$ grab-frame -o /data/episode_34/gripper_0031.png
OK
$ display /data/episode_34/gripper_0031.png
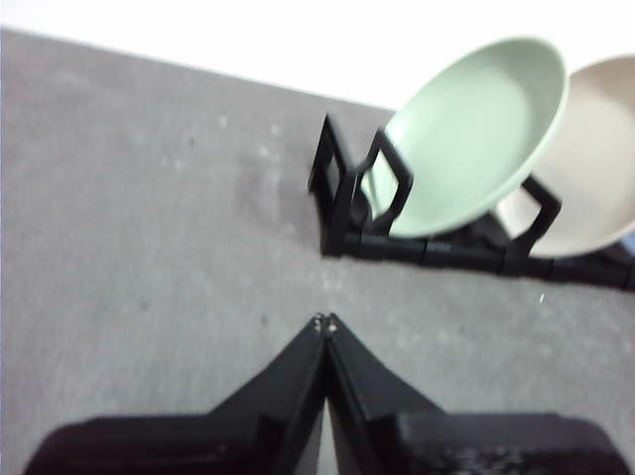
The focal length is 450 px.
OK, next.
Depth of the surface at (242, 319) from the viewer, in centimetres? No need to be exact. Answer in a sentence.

The estimated depth of the surface at (242, 319) from the camera is 29 cm.

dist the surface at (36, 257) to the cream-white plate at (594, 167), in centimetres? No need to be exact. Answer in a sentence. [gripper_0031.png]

The surface at (36, 257) and the cream-white plate at (594, 167) sit about 45 cm from each other.

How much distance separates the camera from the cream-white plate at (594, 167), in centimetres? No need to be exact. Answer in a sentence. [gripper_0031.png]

In camera coordinates, the cream-white plate at (594, 167) has a depth of 41 cm.

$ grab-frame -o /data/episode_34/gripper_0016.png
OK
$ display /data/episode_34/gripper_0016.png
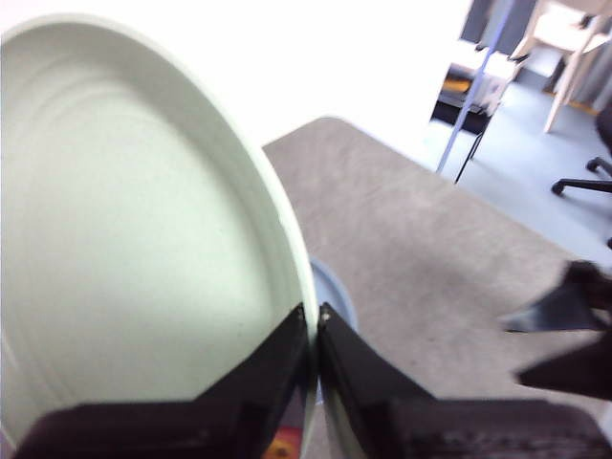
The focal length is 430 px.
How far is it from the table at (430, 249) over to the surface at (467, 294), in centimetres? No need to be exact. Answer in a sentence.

The real-world distance between the table at (430, 249) and the surface at (467, 294) is approximately 11 cm.

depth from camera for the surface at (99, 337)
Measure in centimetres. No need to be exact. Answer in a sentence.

The distance between the lens and the surface at (99, 337) is 18 cm.

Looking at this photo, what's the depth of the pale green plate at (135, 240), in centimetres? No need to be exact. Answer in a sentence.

From the viewpoint of this photo, the pale green plate at (135, 240) is 17 cm away.

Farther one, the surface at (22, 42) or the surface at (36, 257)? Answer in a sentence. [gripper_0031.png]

Given the surface at (22, 42) and the surface at (36, 257), the farther one from the lens is the surface at (22, 42).

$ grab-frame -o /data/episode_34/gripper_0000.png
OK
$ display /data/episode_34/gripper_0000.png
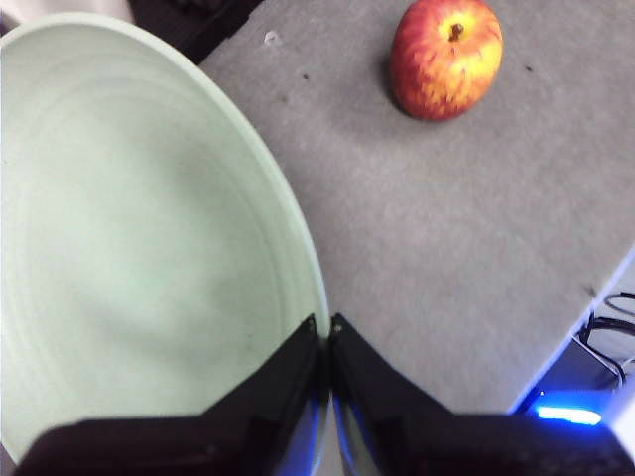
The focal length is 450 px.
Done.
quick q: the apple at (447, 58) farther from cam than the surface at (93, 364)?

Yep.

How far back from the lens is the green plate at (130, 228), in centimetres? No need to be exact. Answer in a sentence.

The green plate at (130, 228) sits 18 cm from the camera.

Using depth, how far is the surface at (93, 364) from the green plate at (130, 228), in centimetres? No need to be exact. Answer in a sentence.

The straight-line distance between the surface at (93, 364) and the green plate at (130, 228) is 6 cm.

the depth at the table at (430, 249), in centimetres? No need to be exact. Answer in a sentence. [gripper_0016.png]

The distance from the camera to the table at (430, 249) is 81 cm.

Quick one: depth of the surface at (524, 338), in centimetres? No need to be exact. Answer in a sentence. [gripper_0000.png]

Relative to the camera, the surface at (524, 338) sits at a depth of 29 cm.

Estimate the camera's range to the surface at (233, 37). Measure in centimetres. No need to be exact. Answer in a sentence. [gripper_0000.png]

The estimated depth of the surface at (233, 37) from the camera is 37 cm.

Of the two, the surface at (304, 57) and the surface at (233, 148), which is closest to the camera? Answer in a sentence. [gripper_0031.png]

Checking the surface at (304, 57) against the surface at (233, 148), the one with less depth is the surface at (233, 148).

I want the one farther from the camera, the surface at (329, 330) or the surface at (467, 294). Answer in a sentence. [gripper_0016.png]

Of the surface at (329, 330) and the surface at (467, 294), the camera is farther from the surface at (467, 294).

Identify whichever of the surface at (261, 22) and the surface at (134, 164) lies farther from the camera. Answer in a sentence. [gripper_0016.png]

Between the surface at (261, 22) and the surface at (134, 164), the more distant from the lens is the surface at (261, 22).

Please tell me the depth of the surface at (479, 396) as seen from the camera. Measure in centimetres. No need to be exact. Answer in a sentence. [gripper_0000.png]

From the lens, the surface at (479, 396) is about 28 cm away.

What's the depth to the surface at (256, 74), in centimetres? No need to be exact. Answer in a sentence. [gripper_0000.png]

The distance between the lens and the surface at (256, 74) is 36 cm.

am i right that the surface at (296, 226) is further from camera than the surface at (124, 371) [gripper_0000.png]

Nope.

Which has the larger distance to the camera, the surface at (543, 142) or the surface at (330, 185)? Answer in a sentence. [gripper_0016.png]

From the camera's viewpoint, the farther of the surface at (543, 142) and the surface at (330, 185) is the surface at (543, 142).

